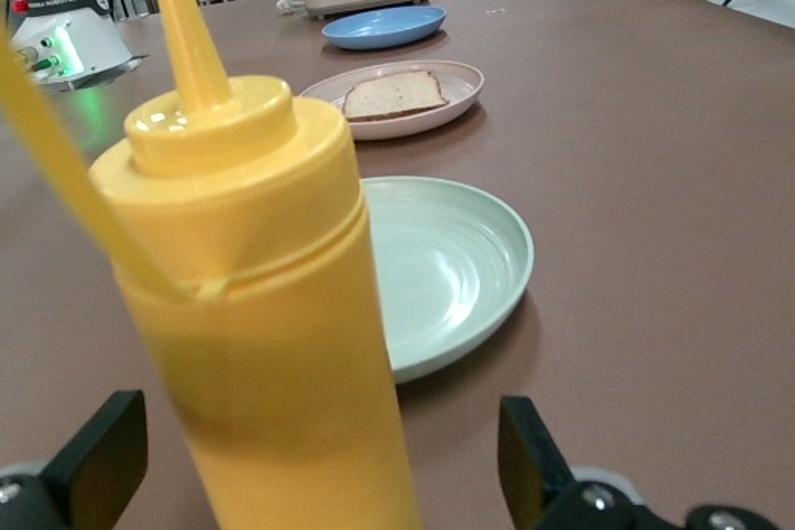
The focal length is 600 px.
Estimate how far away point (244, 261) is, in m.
0.119
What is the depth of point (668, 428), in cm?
24.1
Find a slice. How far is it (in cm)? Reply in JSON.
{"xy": [398, 95], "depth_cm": 62.6}
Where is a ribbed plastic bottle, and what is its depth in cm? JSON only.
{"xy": [232, 176], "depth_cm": 11.8}
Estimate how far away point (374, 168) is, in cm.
51.5
